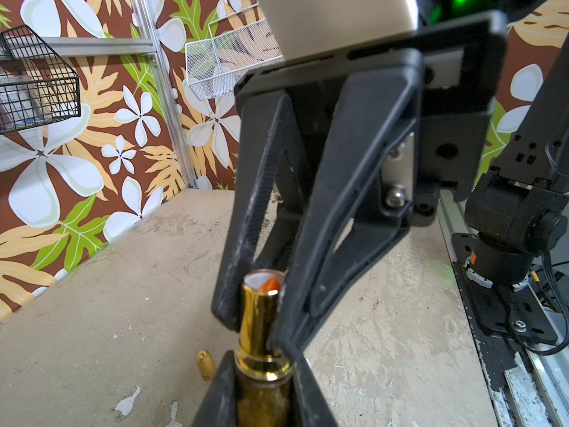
planar gripper move to the lipstick seen at x=260, y=313 (meters) ... left by 0.002, up by 0.035
